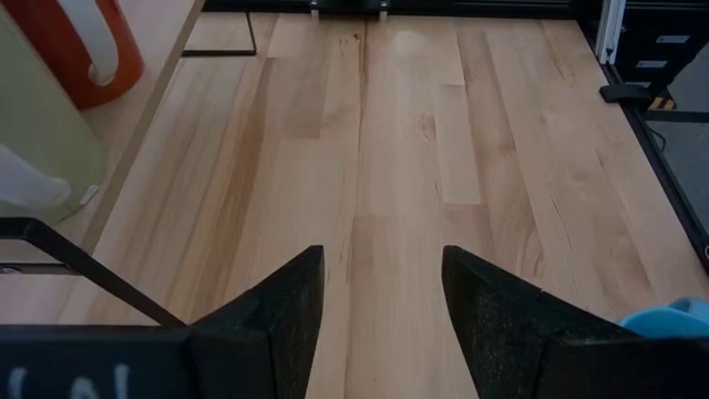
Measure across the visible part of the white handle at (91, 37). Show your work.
Physical size ≈ 1.5 cm
Edge pixels: (82, 42), (110, 30)
Size in the image = √((110 − 82)² + (42 − 30)²) = 30 px
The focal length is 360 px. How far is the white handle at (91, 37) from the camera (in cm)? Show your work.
Depth = focal length × physical size / size in the image = 360 × 1.5 / 30 = 18.0 cm
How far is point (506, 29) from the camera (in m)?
0.548
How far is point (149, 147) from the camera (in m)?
0.418
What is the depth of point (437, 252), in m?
0.347
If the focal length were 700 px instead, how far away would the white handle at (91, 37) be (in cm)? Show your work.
Depth = focal length × physical size / size in the image = 700 × 1.5 / 30 = 35.0 cm
